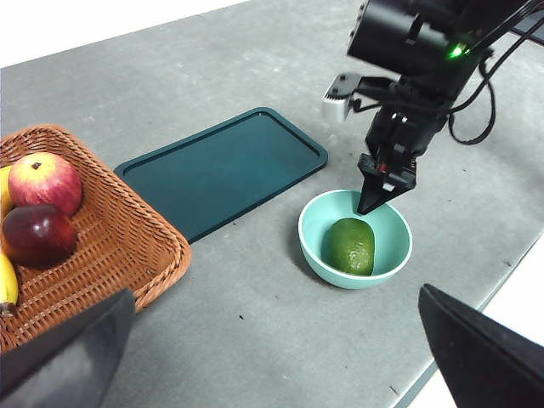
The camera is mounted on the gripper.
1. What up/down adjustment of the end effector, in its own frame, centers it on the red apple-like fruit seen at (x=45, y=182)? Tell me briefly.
Move 0.050 m down.
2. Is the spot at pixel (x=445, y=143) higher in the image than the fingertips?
Yes.
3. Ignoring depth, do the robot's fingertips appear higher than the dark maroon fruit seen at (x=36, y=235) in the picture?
No.
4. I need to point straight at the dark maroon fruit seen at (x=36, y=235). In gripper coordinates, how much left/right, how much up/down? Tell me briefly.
You'd move 0.234 m left and 0.088 m down.
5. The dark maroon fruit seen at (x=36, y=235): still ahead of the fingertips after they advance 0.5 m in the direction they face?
no
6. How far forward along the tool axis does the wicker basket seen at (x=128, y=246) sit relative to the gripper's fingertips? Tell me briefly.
0.279 m from the fingertips.
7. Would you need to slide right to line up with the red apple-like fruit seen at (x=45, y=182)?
no
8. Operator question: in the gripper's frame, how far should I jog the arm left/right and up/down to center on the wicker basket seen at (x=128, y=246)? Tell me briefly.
The gripper should go 0.166 m left and 0.123 m down.
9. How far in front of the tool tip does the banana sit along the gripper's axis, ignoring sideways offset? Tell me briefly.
0.207 m or so.
